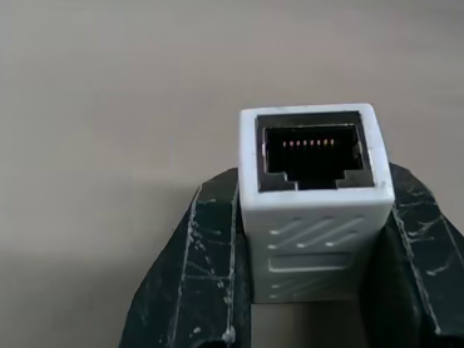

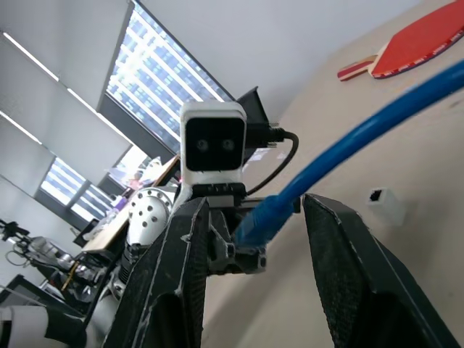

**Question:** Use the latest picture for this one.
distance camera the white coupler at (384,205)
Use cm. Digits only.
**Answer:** 25.0

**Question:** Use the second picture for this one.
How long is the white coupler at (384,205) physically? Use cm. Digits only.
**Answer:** 3.8

